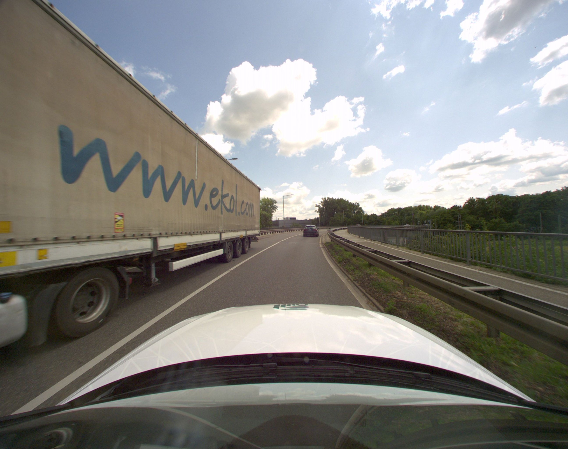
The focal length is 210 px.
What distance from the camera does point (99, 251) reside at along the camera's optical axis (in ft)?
10.1

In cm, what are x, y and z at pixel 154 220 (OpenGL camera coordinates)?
(-267, 6, -425)

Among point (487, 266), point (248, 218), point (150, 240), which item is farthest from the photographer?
point (248, 218)

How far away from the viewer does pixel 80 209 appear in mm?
2841

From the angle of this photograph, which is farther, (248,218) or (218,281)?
(248,218)

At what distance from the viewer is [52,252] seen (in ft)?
8.18

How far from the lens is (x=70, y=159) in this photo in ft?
9.00

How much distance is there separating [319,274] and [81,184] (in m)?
5.85

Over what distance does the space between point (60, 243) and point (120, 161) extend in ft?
5.03

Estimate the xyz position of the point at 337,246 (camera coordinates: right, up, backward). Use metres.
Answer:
(2.77, -1.31, -11.91)

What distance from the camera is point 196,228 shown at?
19.3 feet

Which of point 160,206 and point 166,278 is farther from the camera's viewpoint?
point 166,278

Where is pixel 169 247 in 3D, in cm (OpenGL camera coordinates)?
(-257, -52, -463)

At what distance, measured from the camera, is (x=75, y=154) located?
111 inches

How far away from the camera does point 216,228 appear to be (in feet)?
23.4

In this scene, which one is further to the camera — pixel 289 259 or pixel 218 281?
pixel 289 259

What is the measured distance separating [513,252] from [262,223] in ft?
39.9

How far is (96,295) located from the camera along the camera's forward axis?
303 centimetres

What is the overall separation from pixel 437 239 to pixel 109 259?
9.20 meters

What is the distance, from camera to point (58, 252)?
2.56 meters

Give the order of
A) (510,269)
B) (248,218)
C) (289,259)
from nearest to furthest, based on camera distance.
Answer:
1. (510,269)
2. (289,259)
3. (248,218)

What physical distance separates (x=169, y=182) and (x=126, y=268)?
2.01 meters

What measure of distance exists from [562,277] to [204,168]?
853 centimetres
